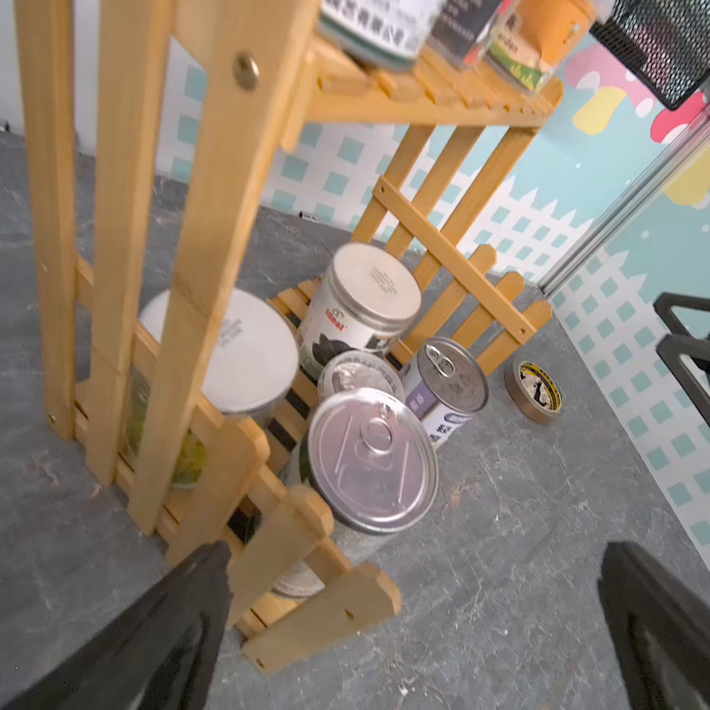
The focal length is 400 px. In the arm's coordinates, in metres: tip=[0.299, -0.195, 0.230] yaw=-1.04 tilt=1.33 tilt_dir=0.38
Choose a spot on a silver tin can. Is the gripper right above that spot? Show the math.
Silver tin can: at (364, 457)
Spot straight below the gripper: (215, 701)
Error right in the picture ≈ 0.019 m
Error up in the picture ≈ 0.078 m
Picture right, in the arm's axes = (cos(yaw), sin(yaw)) = (cos(-1.04), sin(-1.04)) = (0.506, -0.862)
Picture up, in the arm's axes = (-sin(yaw), cos(yaw)) = (0.862, 0.506)
Move = error right × picture right + error up × picture up = 0.019 × (0.506, -0.862) + 0.078 × (0.862, 0.506) = (0.077, 0.023) m
New position = tip + move = (0.299, -0.195) + (0.077, 0.023) = (0.376, -0.172) m
Distance to move = √(0.077² + 0.023²) = 0.080 m
Lined up (within 0.02 m)? 0.080 ≥ 0.02, so no
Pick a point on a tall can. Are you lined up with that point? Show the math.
Tall can: at (364, 306)
Spot straight below the gripper: (215, 701)
Error right in the picture ≈ 0.013 m
Error up in the picture ≈ 0.207 m
Picture right, in the arm's axes = (cos(yaw), sin(yaw)) = (cos(-1.04), sin(-1.04)) = (0.506, -0.862)
Picture up, in the arm's axes = (-sin(yaw), cos(yaw)) = (0.862, 0.506)
Move = error right × picture right + error up × picture up = 0.013 × (0.506, -0.862) + 0.207 × (0.862, 0.506) = (0.185, 0.094) m
New position = tip + move = (0.299, -0.195) + (0.185, 0.094) = (0.484, -0.101) m
Distance to move = √(0.185² + 0.094²) = 0.208 m
Lined up (within 0.02 m)? 0.208 ≥ 0.02, so no
